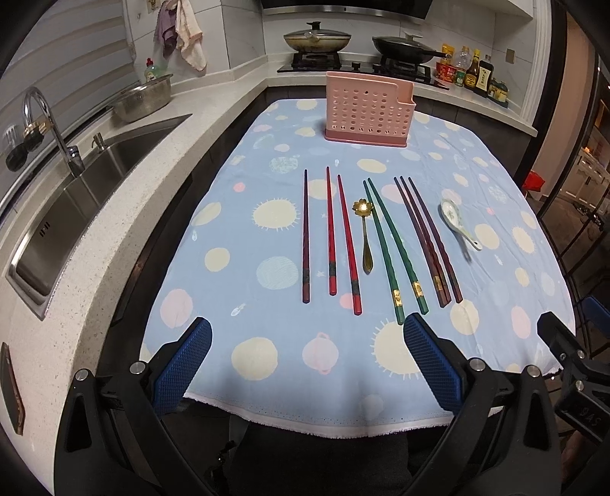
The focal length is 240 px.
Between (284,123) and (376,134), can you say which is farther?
(284,123)

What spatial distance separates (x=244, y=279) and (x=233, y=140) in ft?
1.44

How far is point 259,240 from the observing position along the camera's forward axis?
29.6 centimetres

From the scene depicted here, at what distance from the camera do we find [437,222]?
1.022 ft

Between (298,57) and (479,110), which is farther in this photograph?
(298,57)

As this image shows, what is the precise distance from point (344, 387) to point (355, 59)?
4.891 feet

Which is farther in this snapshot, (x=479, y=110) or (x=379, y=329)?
(x=479, y=110)

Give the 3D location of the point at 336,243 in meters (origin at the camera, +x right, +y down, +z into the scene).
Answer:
(0.039, -0.004, 0.291)

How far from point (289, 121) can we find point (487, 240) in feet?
1.67

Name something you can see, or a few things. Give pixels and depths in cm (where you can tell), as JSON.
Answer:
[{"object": "blue dotted tablecloth", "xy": [236, 229], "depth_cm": 30.9}, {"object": "white ceramic spoon", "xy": [456, 223], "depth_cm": 30.6}, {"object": "tap", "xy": [50, 126]}, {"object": "gold flower spoon", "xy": [365, 237], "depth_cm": 29.7}, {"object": "pink perforated holder", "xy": [368, 109], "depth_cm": 39.1}, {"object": "steel sink", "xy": [88, 191]}]

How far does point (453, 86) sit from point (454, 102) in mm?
331

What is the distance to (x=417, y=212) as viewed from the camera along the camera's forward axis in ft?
1.06

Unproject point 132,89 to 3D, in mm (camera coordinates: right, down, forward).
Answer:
(-695, -635, 584)

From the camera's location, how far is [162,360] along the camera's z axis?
6.9 centimetres

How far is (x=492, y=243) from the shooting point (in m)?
0.28

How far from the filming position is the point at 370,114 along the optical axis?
1.313 feet

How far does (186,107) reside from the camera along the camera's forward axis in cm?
54.9

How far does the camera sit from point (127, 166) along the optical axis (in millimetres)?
572
